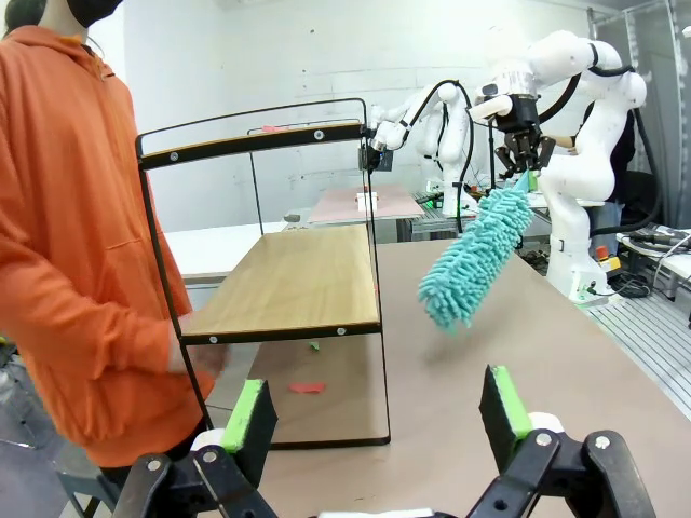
Operator: what depth is the red scrap located at 308,385 at
A) 84.5 cm
B) 53.9 cm
Robot: B) 53.9 cm
Operator: From where the camera is, is the spot at 419,218 the more distant one compared to the spot at 354,296?
A) No
B) Yes
Robot: B) Yes
Operator: Checking: how far is the spot at 185,112 from my camera right now?
A) 513.1 cm
B) 242.3 cm
Robot: B) 242.3 cm
